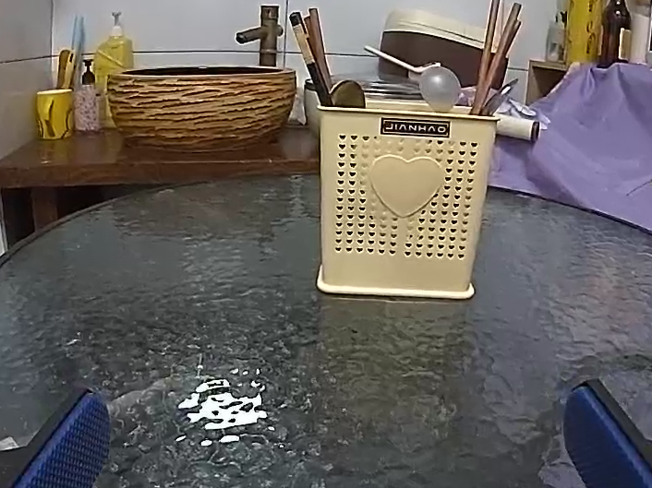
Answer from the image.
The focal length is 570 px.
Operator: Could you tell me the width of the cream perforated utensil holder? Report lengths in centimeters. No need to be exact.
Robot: 13
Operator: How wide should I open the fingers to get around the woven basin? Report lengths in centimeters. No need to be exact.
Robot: 14
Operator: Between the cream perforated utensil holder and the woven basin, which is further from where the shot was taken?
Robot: woven basin
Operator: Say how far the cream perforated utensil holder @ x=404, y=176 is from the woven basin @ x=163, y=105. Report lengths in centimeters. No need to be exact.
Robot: 65
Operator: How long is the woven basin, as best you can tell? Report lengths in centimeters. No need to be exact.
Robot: 35
